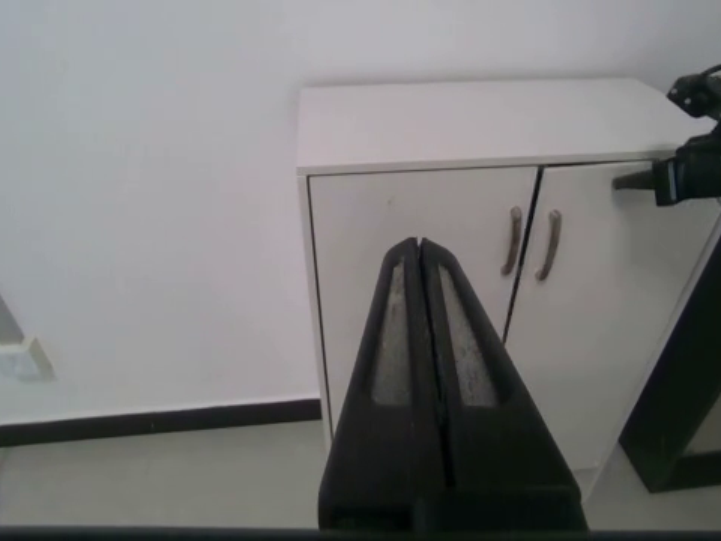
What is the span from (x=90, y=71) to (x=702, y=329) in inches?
46.83

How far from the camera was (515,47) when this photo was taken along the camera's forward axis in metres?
0.83

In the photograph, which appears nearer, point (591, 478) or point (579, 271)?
point (579, 271)

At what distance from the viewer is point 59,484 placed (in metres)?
1.22

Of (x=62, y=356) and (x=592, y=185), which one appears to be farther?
(x=62, y=356)

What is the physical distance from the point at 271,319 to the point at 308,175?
0.64 m

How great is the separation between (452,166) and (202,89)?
478mm

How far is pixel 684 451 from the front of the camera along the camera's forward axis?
1.03 meters

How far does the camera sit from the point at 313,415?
132.0 centimetres

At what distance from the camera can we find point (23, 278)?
1.01m

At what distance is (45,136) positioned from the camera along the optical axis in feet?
2.79

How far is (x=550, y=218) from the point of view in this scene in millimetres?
649

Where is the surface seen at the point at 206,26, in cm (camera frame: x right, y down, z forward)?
(-23.8, -37.9, 77.5)

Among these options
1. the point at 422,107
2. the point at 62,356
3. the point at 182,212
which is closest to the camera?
the point at 422,107

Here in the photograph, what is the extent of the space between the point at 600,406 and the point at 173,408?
1004 millimetres

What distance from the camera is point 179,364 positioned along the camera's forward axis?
1188 millimetres

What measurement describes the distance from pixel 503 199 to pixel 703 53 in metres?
0.58

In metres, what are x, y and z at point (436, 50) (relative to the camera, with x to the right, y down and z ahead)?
(0.127, -0.368, 0.820)

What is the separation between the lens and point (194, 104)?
84.0 cm

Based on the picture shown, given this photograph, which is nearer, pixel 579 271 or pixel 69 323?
pixel 579 271

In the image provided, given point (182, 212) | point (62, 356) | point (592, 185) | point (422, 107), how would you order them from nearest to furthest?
point (592, 185) → point (422, 107) → point (182, 212) → point (62, 356)

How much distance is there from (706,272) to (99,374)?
4.371ft

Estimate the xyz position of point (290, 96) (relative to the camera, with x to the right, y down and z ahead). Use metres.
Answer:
(-0.118, -0.295, 0.844)
